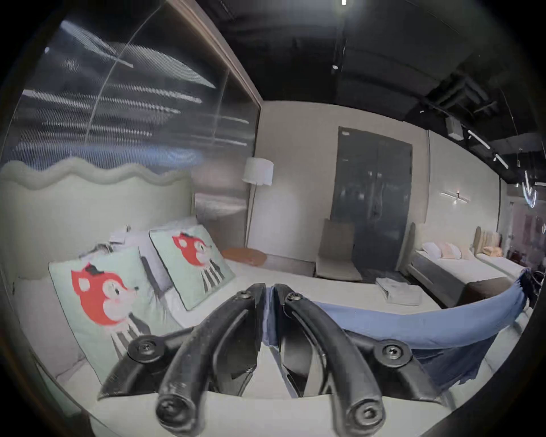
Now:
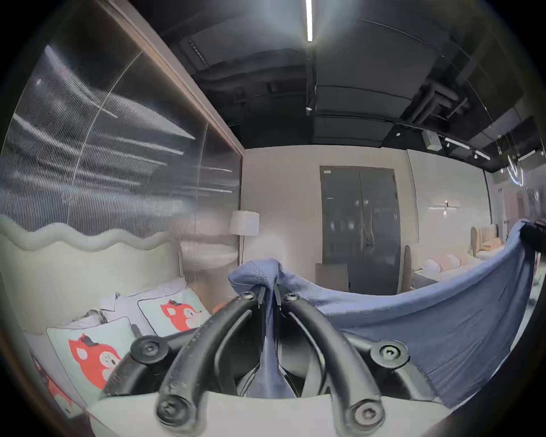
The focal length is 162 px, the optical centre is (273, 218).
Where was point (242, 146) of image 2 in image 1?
[261, 98]
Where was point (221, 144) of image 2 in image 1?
[241, 93]
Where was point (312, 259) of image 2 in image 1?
[321, 215]
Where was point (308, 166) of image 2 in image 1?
[326, 125]
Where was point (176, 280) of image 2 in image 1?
[188, 218]
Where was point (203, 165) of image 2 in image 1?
[220, 115]
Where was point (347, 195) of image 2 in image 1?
[363, 160]
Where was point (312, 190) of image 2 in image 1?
[328, 148]
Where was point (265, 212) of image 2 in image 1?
[278, 164]
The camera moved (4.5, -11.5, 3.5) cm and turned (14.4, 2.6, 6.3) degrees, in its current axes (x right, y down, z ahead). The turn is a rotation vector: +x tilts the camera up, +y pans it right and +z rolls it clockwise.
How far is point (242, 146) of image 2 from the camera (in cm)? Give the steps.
Same point in image 1: (261, 98)
Lens distortion: too large to triangulate
Depth by eye ≈ 278.5 cm
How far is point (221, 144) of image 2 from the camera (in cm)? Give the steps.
Same point in image 1: (241, 93)
Lens distortion: too large to triangulate
Depth by eye ≈ 211.9 cm
